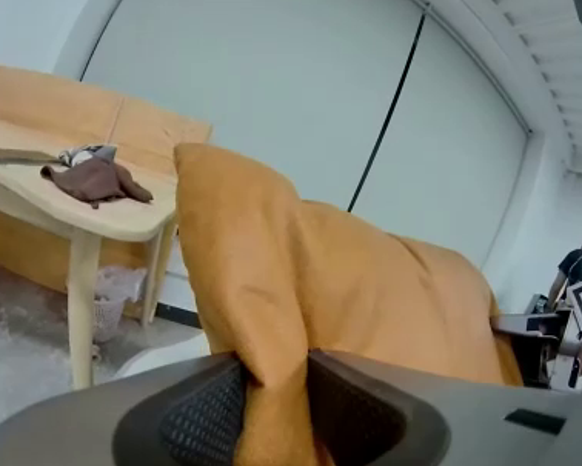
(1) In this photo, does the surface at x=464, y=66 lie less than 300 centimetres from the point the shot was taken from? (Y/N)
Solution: Y.
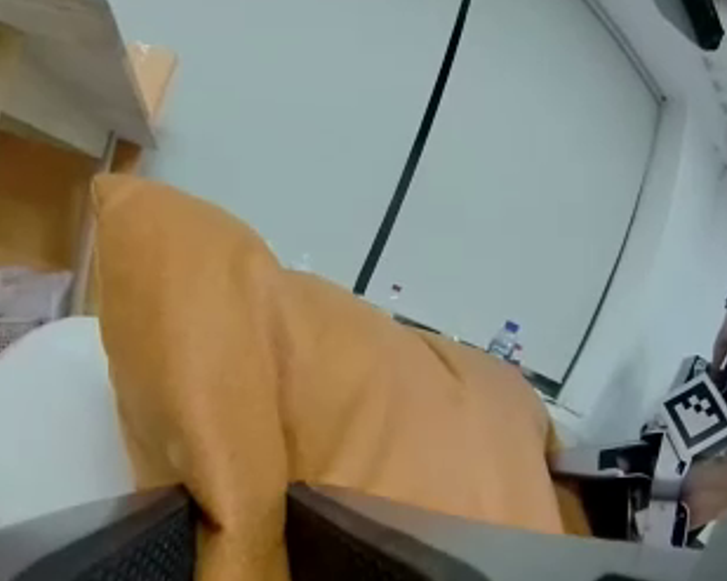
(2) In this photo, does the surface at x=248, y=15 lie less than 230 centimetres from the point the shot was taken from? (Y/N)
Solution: Y.
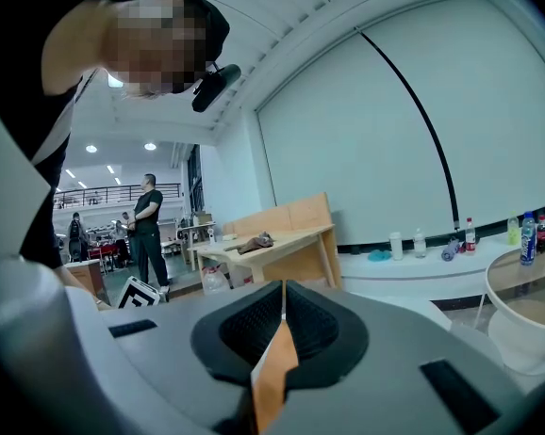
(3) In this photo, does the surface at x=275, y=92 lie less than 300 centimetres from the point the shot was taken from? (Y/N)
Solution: Y.
